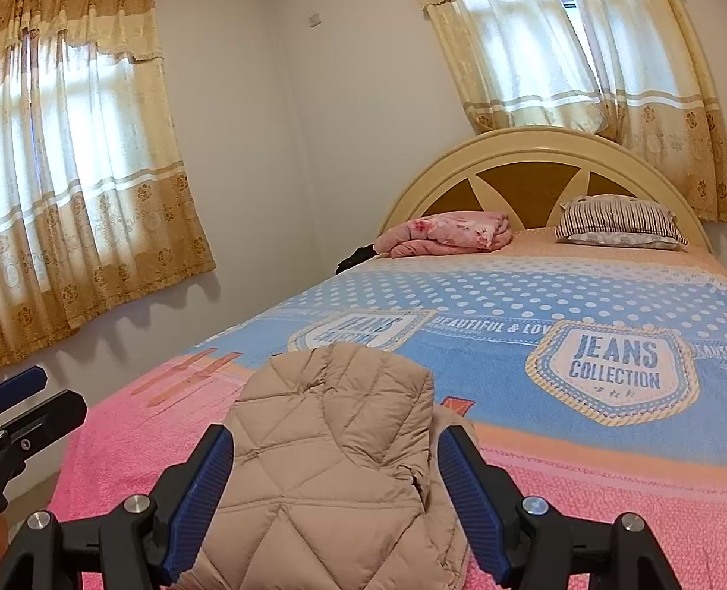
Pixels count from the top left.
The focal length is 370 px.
**Roughly how far is the spot at x=133, y=66 from the spot at x=214, y=522 in the actual scene?
A. 12.4ft
B. 6.9ft**
B. 6.9ft

**Along the viewing direction, how far away is the spot at x=133, y=66?
A. 9.1ft
B. 4.4ft**
B. 4.4ft

**What's the distance from my viewpoint to the spot at x=482, y=196?
A. 6.1ft
B. 2.8ft
C. 13.3ft**
A. 6.1ft

